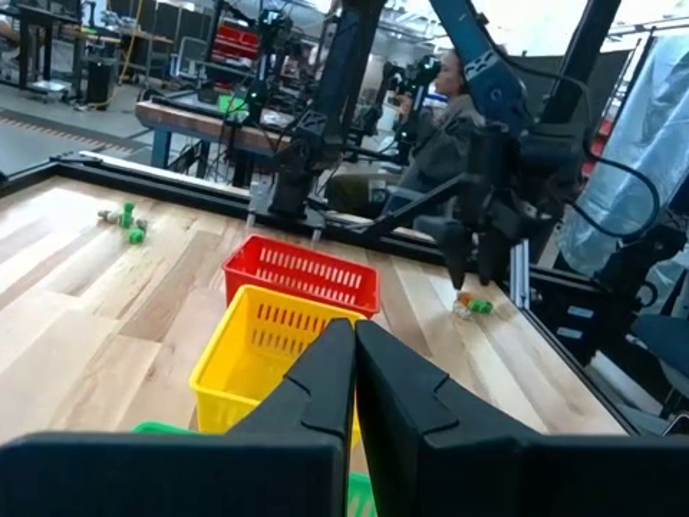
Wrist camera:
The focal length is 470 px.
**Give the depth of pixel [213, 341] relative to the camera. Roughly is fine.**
32 cm

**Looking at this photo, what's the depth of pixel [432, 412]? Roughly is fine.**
6 cm

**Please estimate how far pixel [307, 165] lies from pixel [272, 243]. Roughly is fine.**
23 cm

